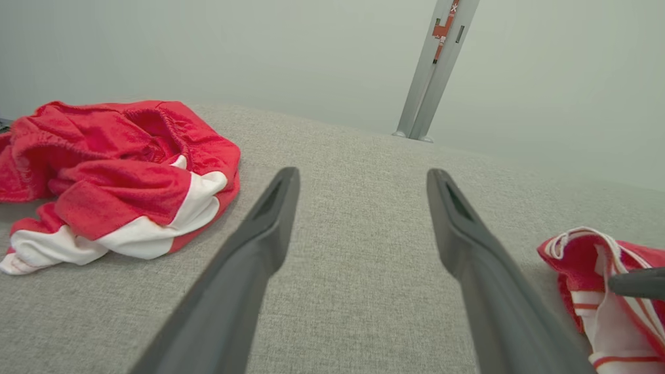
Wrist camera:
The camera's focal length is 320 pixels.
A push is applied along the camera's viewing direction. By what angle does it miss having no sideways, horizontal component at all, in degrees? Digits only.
51
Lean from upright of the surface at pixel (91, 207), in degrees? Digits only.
41
